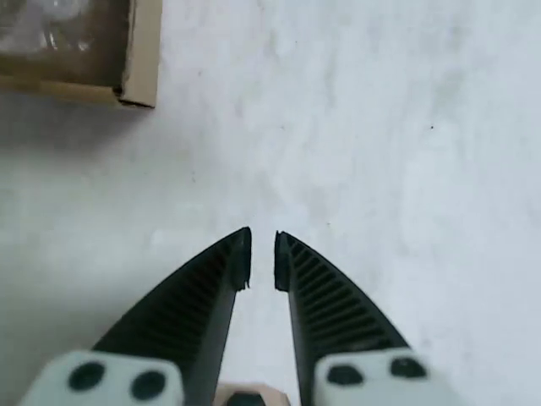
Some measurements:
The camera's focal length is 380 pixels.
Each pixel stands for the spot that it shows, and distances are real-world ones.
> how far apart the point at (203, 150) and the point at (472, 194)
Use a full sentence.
Taking depth into account, the point at (203, 150) and the point at (472, 194) are 5.4in apart.
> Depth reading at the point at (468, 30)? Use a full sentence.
In camera coordinates, the point at (468, 30) has a depth of 7.2in.
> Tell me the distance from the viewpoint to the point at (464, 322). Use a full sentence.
The range from the camera to the point at (464, 322) is 8.2in.
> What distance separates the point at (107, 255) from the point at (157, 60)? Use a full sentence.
The real-world distance between the point at (107, 255) and the point at (157, 60) is approximately 3.8in.
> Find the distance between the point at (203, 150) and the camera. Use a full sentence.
In camera coordinates, the point at (203, 150) has a depth of 7.3in.
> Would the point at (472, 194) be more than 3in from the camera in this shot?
yes
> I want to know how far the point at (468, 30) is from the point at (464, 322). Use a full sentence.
The direct distance between the point at (468, 30) and the point at (464, 322) works out to 5.9in.
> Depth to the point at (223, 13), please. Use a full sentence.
The point at (223, 13) appears at a camera distance of 6.9in.
